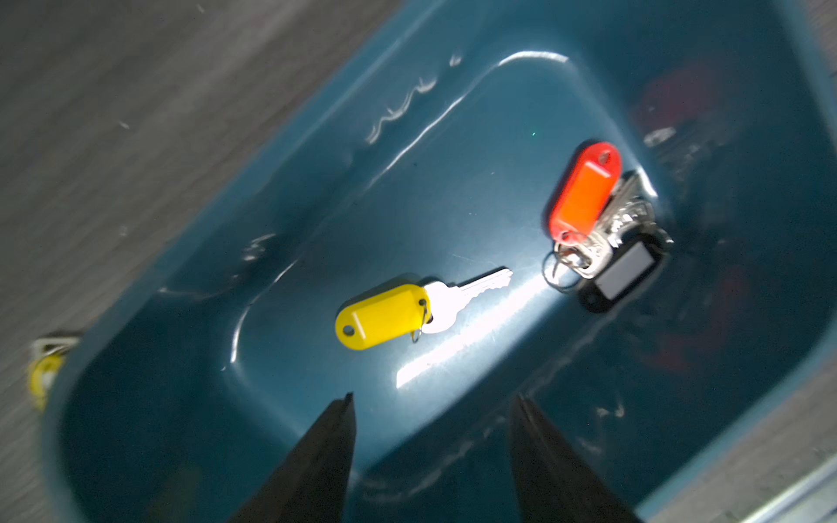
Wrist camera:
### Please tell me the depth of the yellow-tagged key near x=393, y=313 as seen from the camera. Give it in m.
0.139 metres

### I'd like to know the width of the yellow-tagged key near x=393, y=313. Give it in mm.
21 millimetres

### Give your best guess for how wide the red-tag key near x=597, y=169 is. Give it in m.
0.022 metres

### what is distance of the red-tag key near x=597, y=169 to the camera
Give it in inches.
5.4 inches

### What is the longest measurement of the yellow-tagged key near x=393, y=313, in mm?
47 millimetres

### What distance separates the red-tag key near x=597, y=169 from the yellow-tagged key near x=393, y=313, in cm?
11.4 centimetres

